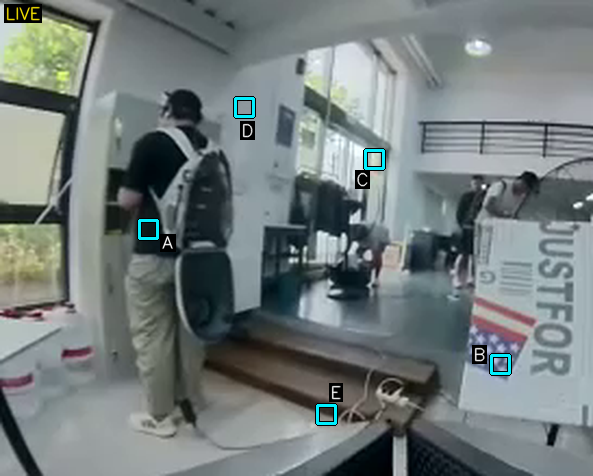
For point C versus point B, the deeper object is point C.
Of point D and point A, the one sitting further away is point D.
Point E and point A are one hundred thirty-eight centimetres apart.
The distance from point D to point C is three hundred fifty-eight centimetres.
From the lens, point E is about one hundred eighty centimetres away.
